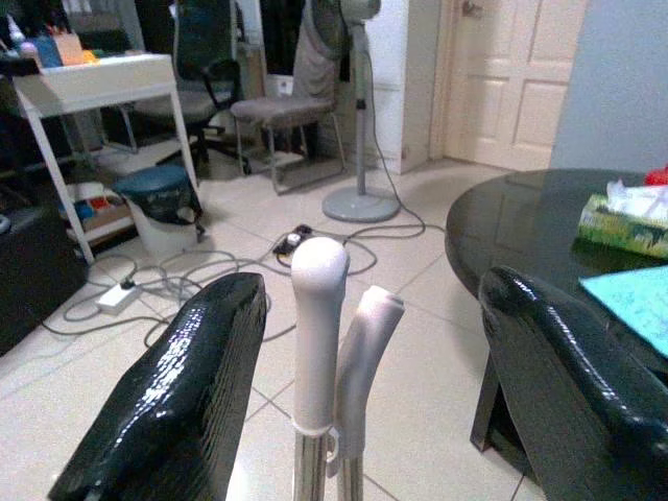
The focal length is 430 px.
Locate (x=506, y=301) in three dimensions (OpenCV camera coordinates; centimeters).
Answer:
(3.5, 1.0, 8.7)

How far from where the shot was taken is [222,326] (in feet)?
0.236

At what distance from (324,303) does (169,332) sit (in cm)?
5.9

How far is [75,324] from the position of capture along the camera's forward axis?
1.337 m

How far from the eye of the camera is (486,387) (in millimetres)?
852

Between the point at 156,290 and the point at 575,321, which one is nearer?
the point at 575,321

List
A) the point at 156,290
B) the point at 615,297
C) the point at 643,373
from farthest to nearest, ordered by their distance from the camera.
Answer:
the point at 156,290 > the point at 615,297 > the point at 643,373

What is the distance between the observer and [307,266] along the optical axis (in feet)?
0.398

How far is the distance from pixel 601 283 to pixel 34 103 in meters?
1.645

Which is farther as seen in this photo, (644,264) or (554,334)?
(644,264)

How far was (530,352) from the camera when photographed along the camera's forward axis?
77mm

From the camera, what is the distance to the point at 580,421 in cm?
6.3

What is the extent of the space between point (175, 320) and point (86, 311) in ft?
5.072

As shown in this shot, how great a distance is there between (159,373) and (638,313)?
2.698ft

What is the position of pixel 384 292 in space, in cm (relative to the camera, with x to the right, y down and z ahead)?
(1.8, 1.5, 15.5)

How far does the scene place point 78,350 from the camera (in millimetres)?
1235

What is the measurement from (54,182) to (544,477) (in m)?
1.742

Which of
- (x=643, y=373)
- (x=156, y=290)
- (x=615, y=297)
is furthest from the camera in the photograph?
(x=156, y=290)

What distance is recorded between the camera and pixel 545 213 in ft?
3.276

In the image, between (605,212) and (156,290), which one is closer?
(605,212)

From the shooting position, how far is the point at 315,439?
15.0 centimetres

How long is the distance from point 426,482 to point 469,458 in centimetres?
11.2

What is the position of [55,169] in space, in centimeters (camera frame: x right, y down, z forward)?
(-96.5, -28.1, 145.6)
